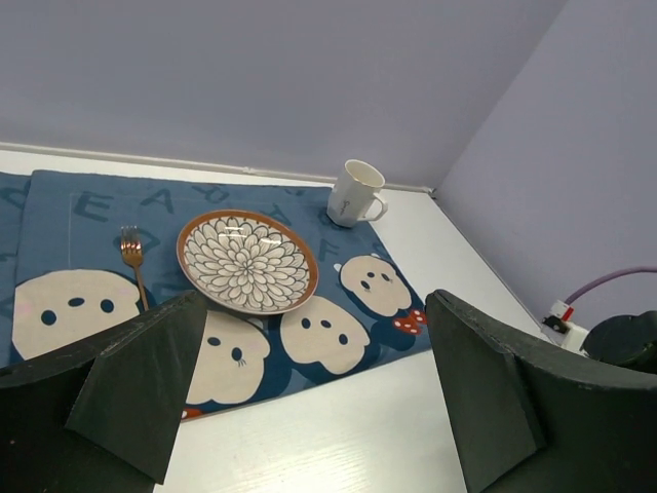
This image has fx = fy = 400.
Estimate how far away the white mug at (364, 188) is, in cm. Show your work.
Physical size ≈ 12.2 cm
Opposite edges: (346, 226), (375, 168)
Size in pixels = √((375 - 346)² + (226 - 168)²) = 65 px
Distance = focal length · physical size / size in pixels = 400 · 12.2 / 65 = 75.1 cm
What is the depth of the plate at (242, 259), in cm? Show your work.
Physical size ≈ 20.3 cm
Opposite edges: (183, 230), (311, 294)
Size in pixels = √((311 - 183)² + (294 - 230)²) = 143 px
Distance = focal length · physical size / size in pixels = 400 · 20.3 / 143 = 56.8 cm
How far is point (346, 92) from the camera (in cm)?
77.5
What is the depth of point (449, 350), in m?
0.126
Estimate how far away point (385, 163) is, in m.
0.962
